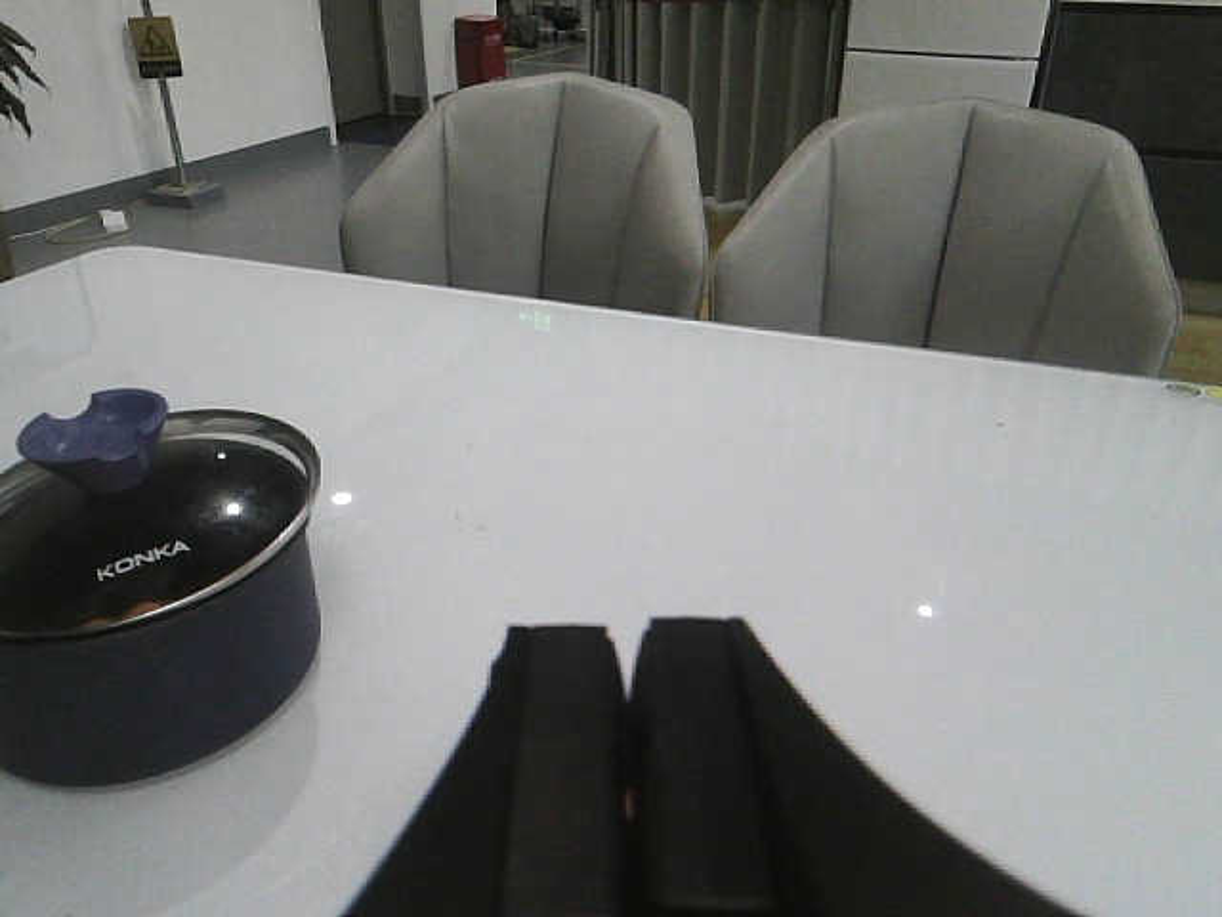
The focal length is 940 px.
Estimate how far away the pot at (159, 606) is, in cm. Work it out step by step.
Physical span ~ 16.3 cm
Edges: (160, 398), (160, 772)
Span in pixels = 772 - 398 = 374 px
Distance from the camera = focal length * physical span / span in pixels = 940 * 16.3 / 374 = 41.0 cm
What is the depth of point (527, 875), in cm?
7.4
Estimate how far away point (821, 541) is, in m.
0.575
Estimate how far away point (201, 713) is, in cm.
40.7
